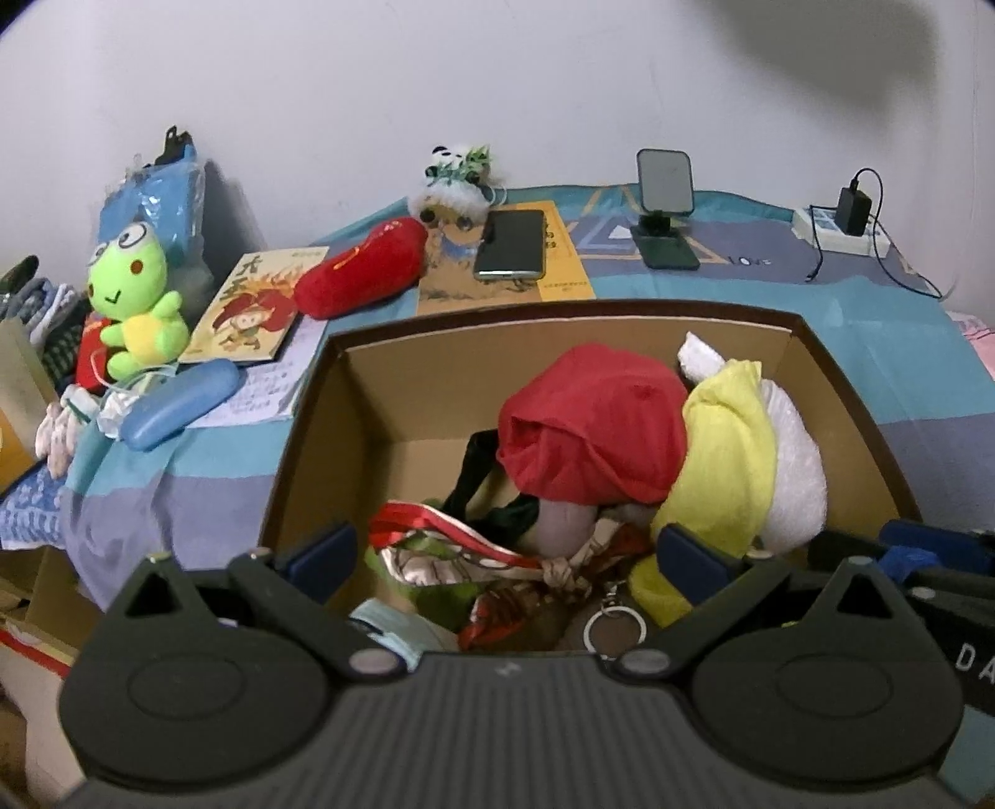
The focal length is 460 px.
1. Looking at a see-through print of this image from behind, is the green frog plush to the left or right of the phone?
right
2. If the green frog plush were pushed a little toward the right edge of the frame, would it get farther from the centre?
no
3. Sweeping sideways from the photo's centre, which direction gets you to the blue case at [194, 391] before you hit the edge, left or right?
left
